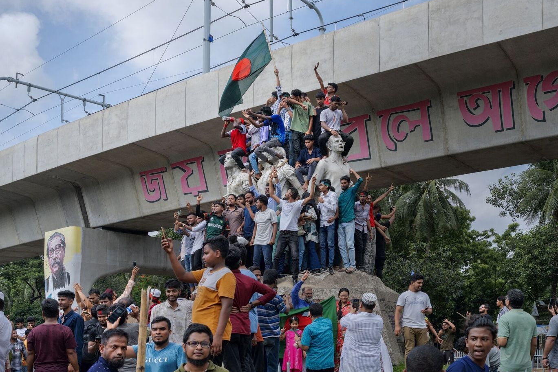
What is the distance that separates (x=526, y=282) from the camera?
94.0 ft

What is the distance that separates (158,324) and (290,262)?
26.9 feet

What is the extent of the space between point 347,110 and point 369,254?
440 cm

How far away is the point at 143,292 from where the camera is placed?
18.0 ft

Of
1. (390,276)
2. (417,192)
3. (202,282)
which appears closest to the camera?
(202,282)

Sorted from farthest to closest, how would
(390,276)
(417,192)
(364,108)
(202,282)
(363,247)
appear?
(417,192) > (390,276) > (364,108) > (363,247) > (202,282)

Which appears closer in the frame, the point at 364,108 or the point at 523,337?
the point at 523,337

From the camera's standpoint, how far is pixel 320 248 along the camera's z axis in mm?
13143

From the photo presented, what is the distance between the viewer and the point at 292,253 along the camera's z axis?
12.8 metres

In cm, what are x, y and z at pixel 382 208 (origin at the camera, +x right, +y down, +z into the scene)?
(529, 117, 3437)

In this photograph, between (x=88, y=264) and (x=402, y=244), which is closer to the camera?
(x=88, y=264)

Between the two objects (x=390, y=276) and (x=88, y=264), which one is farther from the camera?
(x=390, y=276)

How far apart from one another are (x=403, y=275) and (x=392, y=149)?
53.1ft

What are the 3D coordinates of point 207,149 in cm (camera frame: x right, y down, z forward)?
(-207, -106, 1970)

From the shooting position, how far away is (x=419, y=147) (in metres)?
15.4

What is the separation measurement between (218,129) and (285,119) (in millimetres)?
3561

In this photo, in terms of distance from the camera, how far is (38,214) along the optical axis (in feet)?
80.0

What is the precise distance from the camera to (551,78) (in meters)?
13.4

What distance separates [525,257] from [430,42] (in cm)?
1738

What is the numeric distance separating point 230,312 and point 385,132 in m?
10.6

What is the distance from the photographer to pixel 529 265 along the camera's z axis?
27887 millimetres

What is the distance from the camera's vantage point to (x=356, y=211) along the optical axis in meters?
13.3

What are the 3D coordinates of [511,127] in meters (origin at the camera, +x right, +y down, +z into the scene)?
(4.80, -1.22, 13.89)
